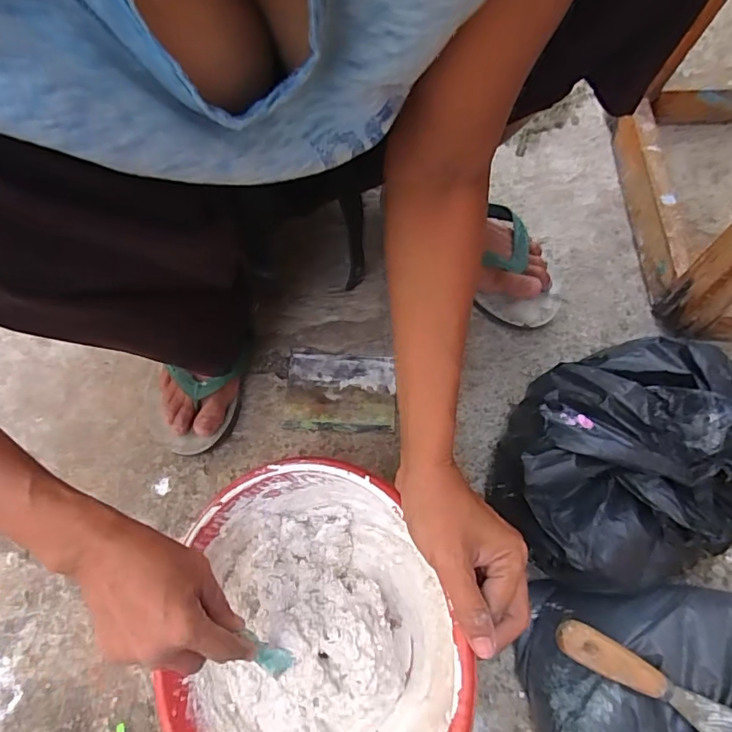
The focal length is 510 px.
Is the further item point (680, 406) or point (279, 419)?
point (279, 419)

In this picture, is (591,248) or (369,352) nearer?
(369,352)

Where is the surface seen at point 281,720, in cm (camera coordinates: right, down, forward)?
(-7.1, 29.6, 40.8)

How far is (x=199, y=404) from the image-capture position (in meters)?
0.523

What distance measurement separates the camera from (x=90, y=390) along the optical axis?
56.1cm

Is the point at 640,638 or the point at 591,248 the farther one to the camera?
the point at 591,248

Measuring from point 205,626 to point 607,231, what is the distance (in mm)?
614

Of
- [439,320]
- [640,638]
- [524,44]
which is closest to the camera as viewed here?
[524,44]

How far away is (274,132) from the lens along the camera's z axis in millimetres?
277

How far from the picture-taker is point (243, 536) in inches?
17.72

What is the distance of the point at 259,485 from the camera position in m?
0.422

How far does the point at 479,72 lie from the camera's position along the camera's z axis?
0.950 ft

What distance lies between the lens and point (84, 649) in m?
0.447

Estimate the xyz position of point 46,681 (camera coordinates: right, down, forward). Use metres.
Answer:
(-0.296, 0.292, 0.443)

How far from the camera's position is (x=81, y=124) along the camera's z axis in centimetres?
19.2

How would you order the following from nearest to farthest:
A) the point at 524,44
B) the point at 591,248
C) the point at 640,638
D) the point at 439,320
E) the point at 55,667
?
the point at 524,44, the point at 439,320, the point at 640,638, the point at 55,667, the point at 591,248

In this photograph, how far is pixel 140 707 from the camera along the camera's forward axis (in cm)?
43.7

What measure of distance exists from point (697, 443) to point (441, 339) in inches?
8.82

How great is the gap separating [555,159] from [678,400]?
1.330 feet

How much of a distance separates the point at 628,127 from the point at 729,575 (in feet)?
1.695

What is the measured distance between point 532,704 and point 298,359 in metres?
0.391

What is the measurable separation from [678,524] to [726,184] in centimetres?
47.3

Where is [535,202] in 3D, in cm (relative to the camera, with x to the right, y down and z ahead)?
(21.1, -20.3, 67.3)
